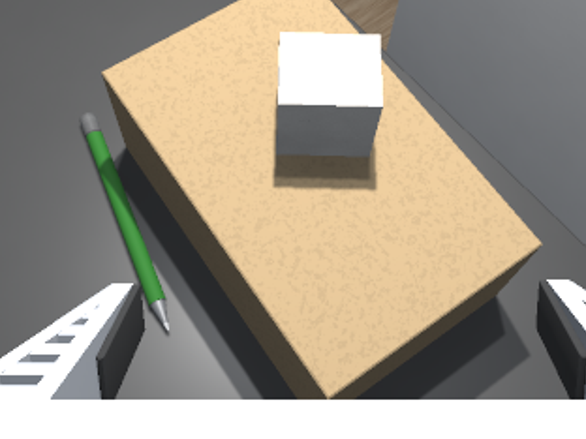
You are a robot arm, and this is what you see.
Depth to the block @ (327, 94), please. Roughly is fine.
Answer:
Approx. 317 millimetres
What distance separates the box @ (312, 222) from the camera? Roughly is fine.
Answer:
Approx. 345 millimetres
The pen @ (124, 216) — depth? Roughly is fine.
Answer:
Approx. 415 millimetres
